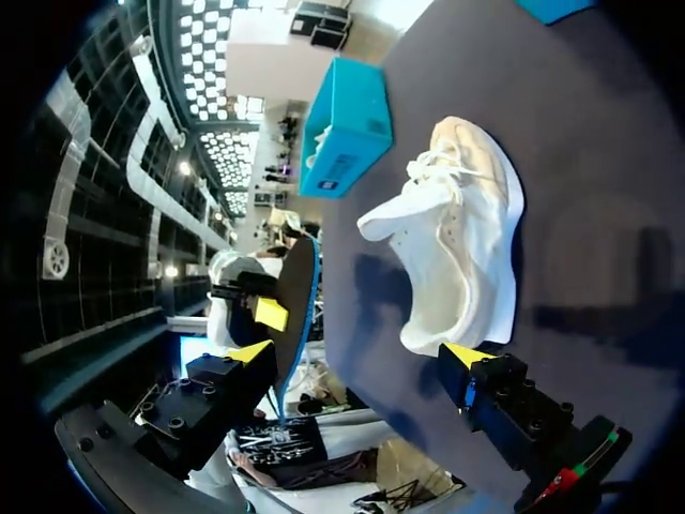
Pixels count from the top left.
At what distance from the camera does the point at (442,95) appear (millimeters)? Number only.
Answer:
286
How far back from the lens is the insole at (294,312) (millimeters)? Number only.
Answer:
196
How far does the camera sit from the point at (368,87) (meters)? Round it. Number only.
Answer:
0.43
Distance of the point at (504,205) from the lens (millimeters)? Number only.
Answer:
189
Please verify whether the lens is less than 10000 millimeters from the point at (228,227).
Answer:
Yes
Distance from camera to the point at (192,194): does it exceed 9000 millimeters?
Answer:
No
